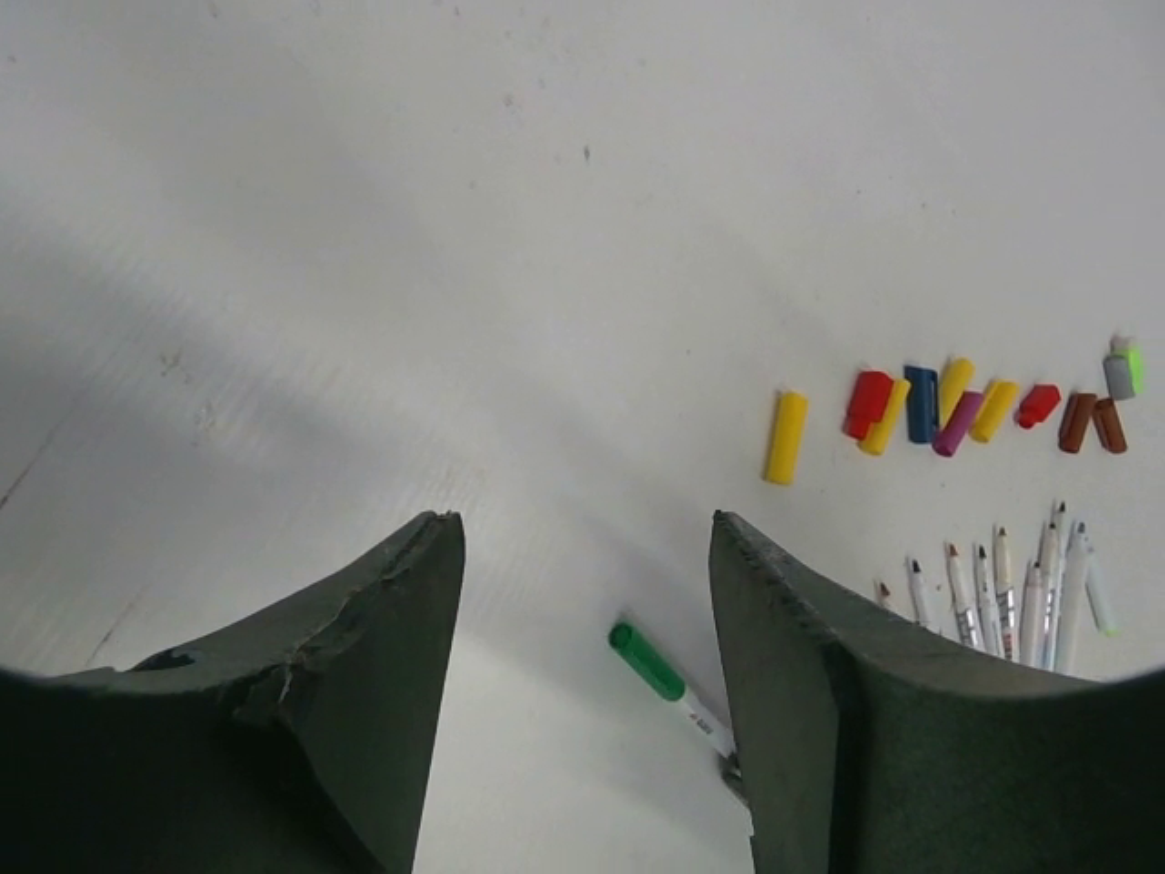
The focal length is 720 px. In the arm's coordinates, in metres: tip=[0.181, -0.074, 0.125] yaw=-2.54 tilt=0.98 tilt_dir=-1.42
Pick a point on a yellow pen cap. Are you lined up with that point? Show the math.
Yellow pen cap: at (790, 405)
Spot straight below the gripper: (409, 488)
Offset right in the picture ≈ 0.173 m
Offset up in the picture ≈ 0.031 m
Picture right, in the arm's axes = (cos(yaw), sin(yaw)) = (cos(-2.54), sin(-2.54)) = (-0.824, -0.566)
Picture up, in the arm's axes = (-sin(yaw), cos(yaw)) = (0.566, -0.824)
Move = offset right · picture right + offset up · picture up = 0.173 · (-0.824, -0.566) + 0.031 · (0.566, -0.824) = (-0.125, -0.123) m
Goal = tip + move = (0.181, -0.074) + (-0.125, -0.123) = (0.056, -0.197) m
Distance to move = √((-0.125)² + (-0.123)²) = 0.175 m
Lined up (within 0.02 m)? 0.175 ≥ 0.02, so no
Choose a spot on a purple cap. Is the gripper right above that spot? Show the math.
Purple cap: at (969, 405)
Spot straight below the gripper: (409, 488)
Offset right in the picture ≈ 0.308 m
Offset up in the picture ≈ 0.032 m
Picture right, in the arm's axes = (cos(yaw), sin(yaw)) = (cos(-2.54), sin(-2.54)) = (-0.824, -0.566)
Picture up, in the arm's axes = (-sin(yaw), cos(yaw)) = (0.566, -0.824)
Move = offset right · picture right + offset up · picture up = 0.308 · (-0.824, -0.566) + 0.032 · (0.566, -0.824) = (-0.236, -0.201) m
Goal = tip + move = (0.181, -0.074) + (-0.236, -0.201) = (-0.055, -0.275) m
Distance to move = √((-0.236)² + (-0.201)²) = 0.310 m
Lined up (within 0.02 m)? 0.310 ≥ 0.02, so no
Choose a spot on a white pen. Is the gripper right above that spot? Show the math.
White pen: at (960, 592)
Spot straight below the gripper: (409, 488)
Offset right in the picture ≈ 0.314 m
Offset up in the picture ≈ -0.074 m
Picture right, in the arm's axes = (cos(yaw), sin(yaw)) = (cos(-2.54), sin(-2.54)) = (-0.824, -0.566)
Picture up, in the arm's axes = (-sin(yaw), cos(yaw)) = (0.566, -0.824)
Move = offset right · picture right + offset up · picture up = 0.314 · (-0.824, -0.566) + (-0.074) · (0.566, -0.824) = (-0.301, -0.117) m
Goal = tip + move = (0.181, -0.074) + (-0.301, -0.117) = (-0.120, -0.191) m
Distance to move = √((-0.301)² + (-0.117)²) = 0.323 m
Lined up (within 0.02 m)? 0.323 ≥ 0.02, so no
